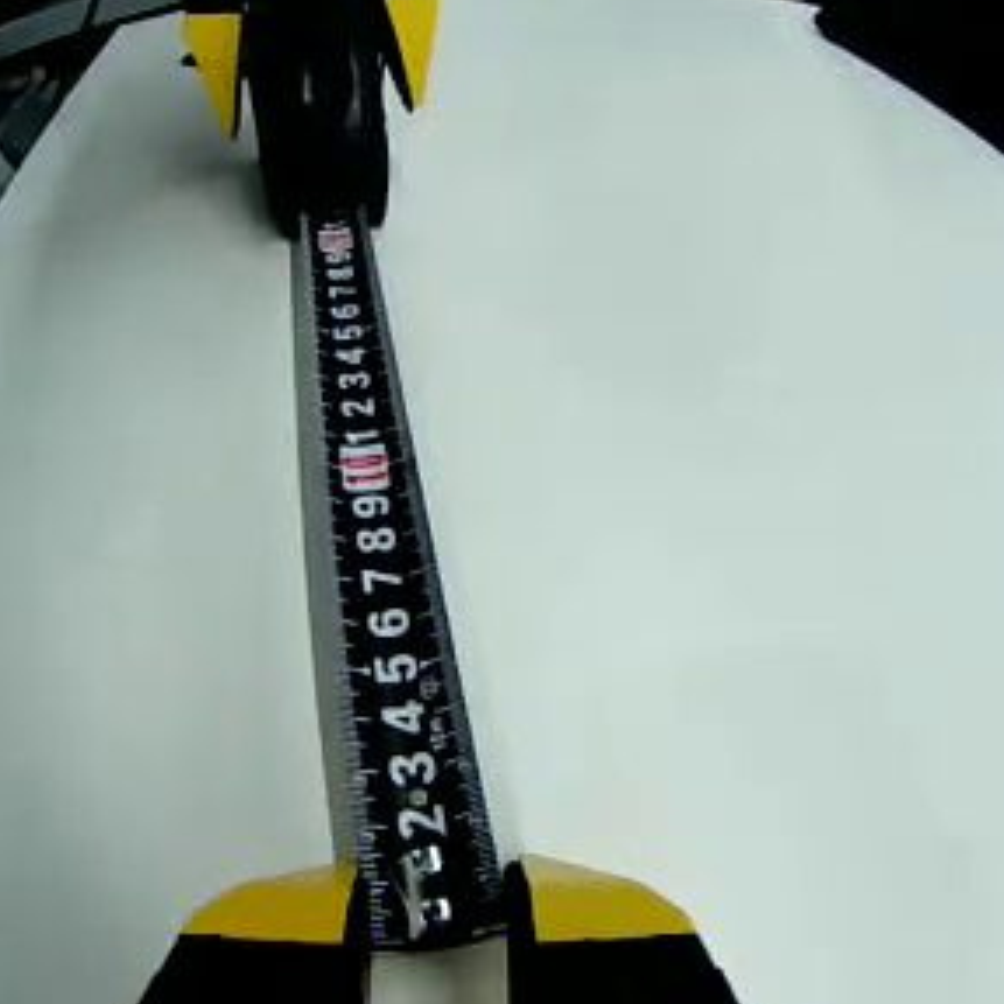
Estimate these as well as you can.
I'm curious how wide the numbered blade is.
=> I'd put it at 0.025 metres.
